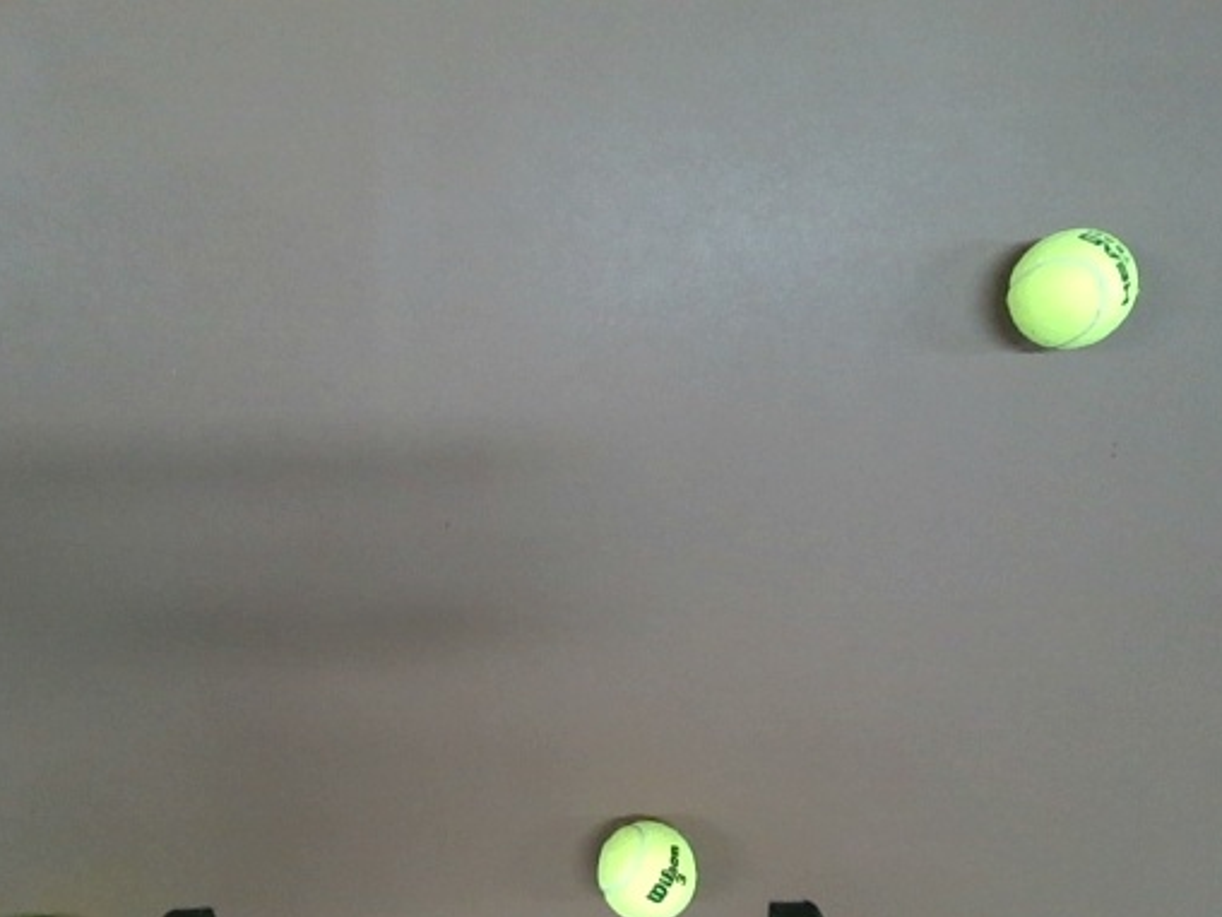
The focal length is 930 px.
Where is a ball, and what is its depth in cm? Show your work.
Location: (1071, 292)
Edge pixels: (1031, 247), (1113, 329)
Span in pixels = √((1113 - 1031)² + (329 - 247)²) = 116 px
Real span ≈ 6.5 cm
Depth = focal length × real span / span in pixels = 930 × 6.5 / 116 = 52.1 cm
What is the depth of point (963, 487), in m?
0.603
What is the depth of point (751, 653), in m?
0.636
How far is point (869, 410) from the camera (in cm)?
59.1
